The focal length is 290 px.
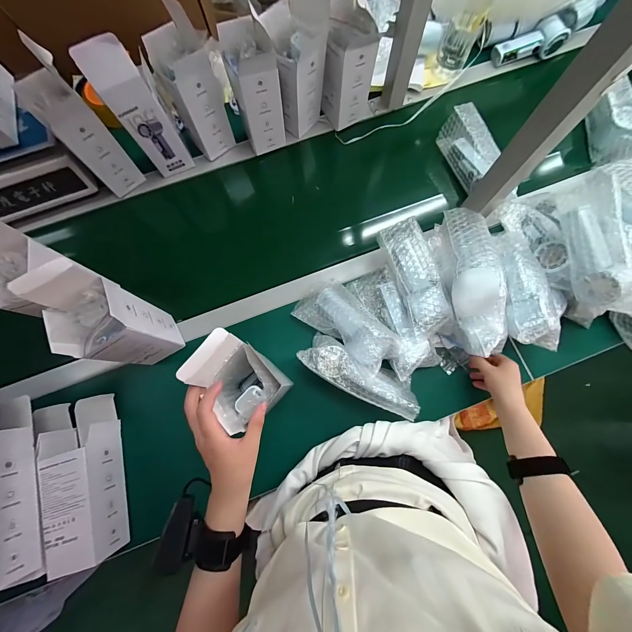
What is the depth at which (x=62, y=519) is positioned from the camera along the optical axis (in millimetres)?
422

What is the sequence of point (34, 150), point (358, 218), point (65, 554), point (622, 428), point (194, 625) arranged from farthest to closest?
point (622, 428) → point (358, 218) → point (34, 150) → point (65, 554) → point (194, 625)

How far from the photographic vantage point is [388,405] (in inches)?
17.77

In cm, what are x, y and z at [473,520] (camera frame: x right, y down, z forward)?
(19.1, 24.7, 34.9)

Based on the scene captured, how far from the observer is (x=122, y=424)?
1.701 ft

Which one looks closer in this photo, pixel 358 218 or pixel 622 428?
pixel 358 218

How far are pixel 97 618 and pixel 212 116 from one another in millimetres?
2027

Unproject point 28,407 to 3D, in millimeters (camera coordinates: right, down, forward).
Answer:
(-457, 146, 463)

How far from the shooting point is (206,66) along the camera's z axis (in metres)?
0.490

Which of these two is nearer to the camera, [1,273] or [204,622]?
[204,622]

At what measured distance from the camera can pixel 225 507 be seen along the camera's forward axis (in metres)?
0.314

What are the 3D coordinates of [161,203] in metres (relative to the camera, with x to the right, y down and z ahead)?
(-0.376, -0.276, 0.712)

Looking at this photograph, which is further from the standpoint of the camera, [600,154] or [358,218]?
[358,218]

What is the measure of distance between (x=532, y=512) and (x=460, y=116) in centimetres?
66.1

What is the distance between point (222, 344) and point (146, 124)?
0.461m

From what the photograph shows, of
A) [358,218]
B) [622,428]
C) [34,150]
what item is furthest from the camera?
[622,428]

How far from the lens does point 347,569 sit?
220 mm

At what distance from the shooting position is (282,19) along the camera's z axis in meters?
0.483

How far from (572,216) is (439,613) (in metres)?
0.526

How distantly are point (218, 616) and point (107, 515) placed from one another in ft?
0.848

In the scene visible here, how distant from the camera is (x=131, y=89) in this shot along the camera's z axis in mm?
456

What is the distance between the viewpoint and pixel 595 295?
1.457ft

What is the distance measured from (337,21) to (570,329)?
2.268ft
